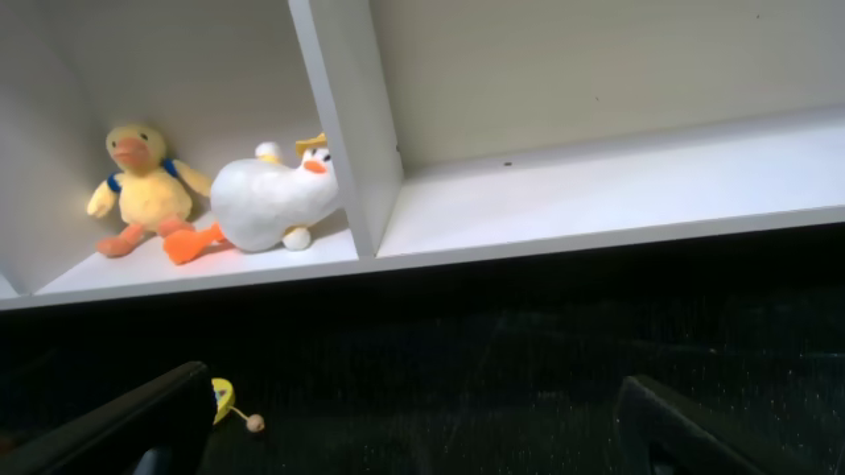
In the left-right direction, the white goose plush seen at <271, 198> is displaced from the claw by 12.1 cm to the left.
The approach depth from the fingertips to the yellow duck plush seen at <139, 188> is about 31.8 cm.
To reach the yellow duck plush seen at <139, 188>, the hand has to go left.
For the fingertips to be even with the white goose plush seen at <271, 198>, the arm must advance 23.7 cm.
